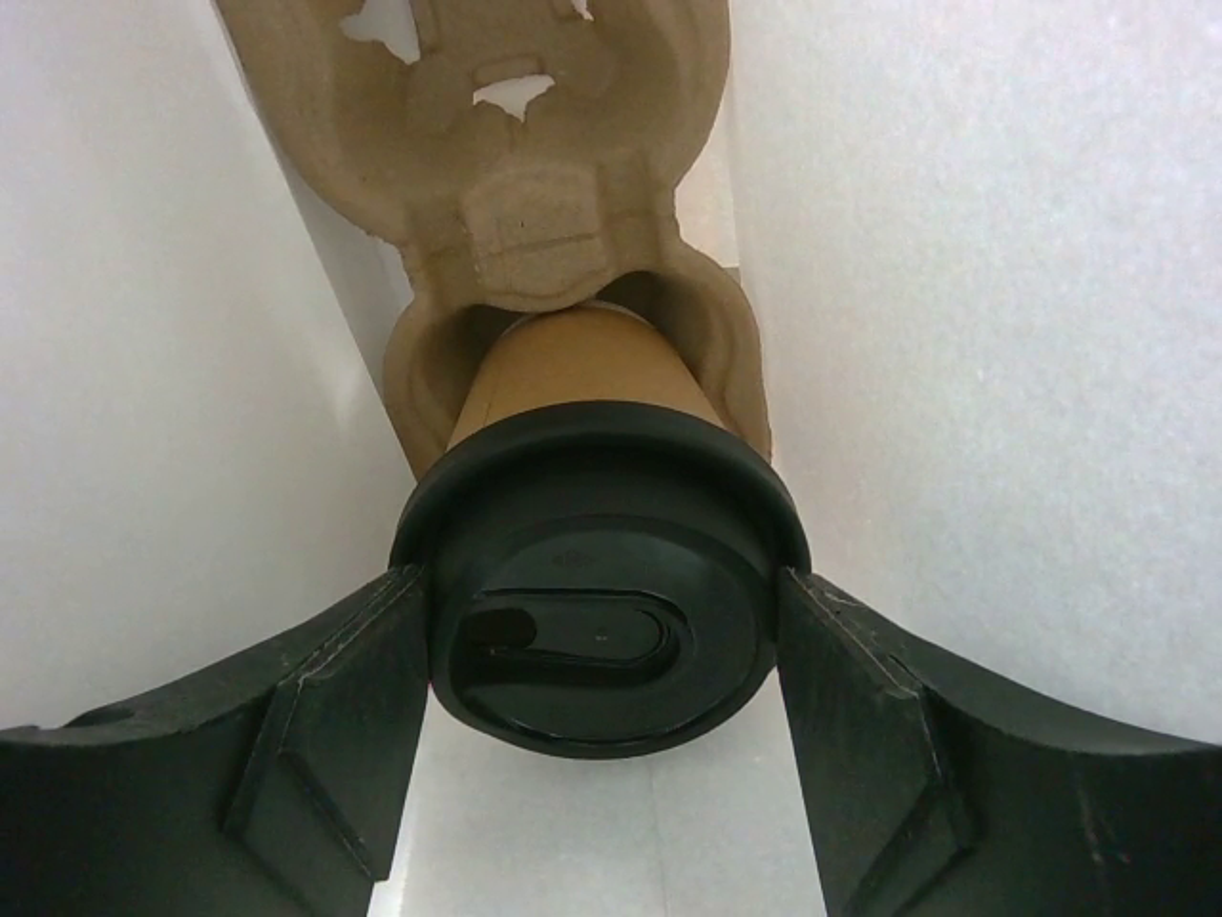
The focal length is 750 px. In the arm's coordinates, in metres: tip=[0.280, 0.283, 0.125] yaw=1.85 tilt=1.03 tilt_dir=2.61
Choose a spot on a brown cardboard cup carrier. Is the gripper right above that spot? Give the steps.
Brown cardboard cup carrier: pixel (516, 211)
Going straight down, the gripper lands at: (592, 550)
Error right in the image ≈ 0.037 m, ignoring height (the point only appears left of the landing spot because of the viewpoint)
Error up in the image ≈ 0.070 m
Image right, in the arm's axes = (cos(yaw), sin(yaw)) = (cos(1.85), sin(1.85)) = (-0.276, 0.961)
Image up, in the arm's axes = (-sin(yaw), cos(yaw)) = (-0.961, -0.276)
Move = error right × image right + error up × image up = 0.037 × (-0.276, 0.961) + 0.070 × (-0.961, -0.276) = (-0.077, 0.016) m
New position = tip + move = (0.280, 0.283) + (-0.077, 0.016) = (0.203, 0.299) m
Distance to move = √((-0.077)² + 0.016²) = 0.079 m
Lined up (within 0.02 m)? 0.079 ≥ 0.02, so no
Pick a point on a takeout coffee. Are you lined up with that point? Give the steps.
Takeout coffee: pixel (573, 373)
Going straight down, the gripper lands at: (592, 550)
Error right in the image ≈ 0.019 m, ignoring height (the point only appears left of the landing spot because of the viewpoint)
Error up in the image ≈ 0.031 m
Image right, in the arm's axes = (cos(yaw), sin(yaw)) = (cos(1.85), sin(1.85)) = (-0.276, 0.961)
Image up, in the arm's axes = (-sin(yaw), cos(yaw)) = (-0.961, -0.276)
Move = error right × image right + error up × image up = 0.019 × (-0.276, 0.961) + 0.031 × (-0.961, -0.276) = (-0.035, 0.010) m
New position = tip + move = (0.280, 0.283) + (-0.035, 0.010) = (0.245, 0.293) m
Distance to move = √((-0.035)² + 0.010²) = 0.036 m
Lined up (within 0.02 m)? 0.036 ≥ 0.02, so no
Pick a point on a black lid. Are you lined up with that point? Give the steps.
Black lid: pixel (596, 640)
Going straight down, the gripper lands at: (592, 550)
Error right in the image ≈ -0.004 m
Error up in the image ≈ -0.017 m
Image right, in the arm's axes = (cos(yaw), sin(yaw)) = (cos(1.85), sin(1.85)) = (-0.276, 0.961)
Image up, in the arm's axes = (-sin(yaw), cos(yaw)) = (-0.961, -0.276)
Move = error right × image right + error up × image up = -0.004 × (-0.276, 0.961) + (-0.017) × (-0.961, -0.276) = (0.017, 0.001) m
New position = tip + move = (0.280, 0.283) + (0.017, 0.001) = (0.297, 0.284) m
Distance to move = √(0.017² + 0.001²) = 0.017 m
Lined up (within 0.02 m)? 0.017 < 0.02, so yes
